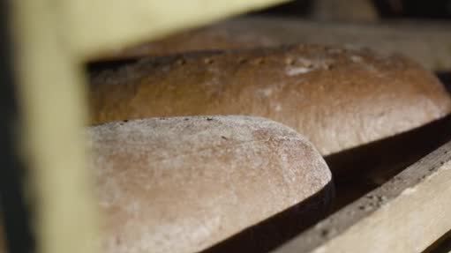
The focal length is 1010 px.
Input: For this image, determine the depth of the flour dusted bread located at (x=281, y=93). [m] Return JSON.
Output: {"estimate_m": 0.64}
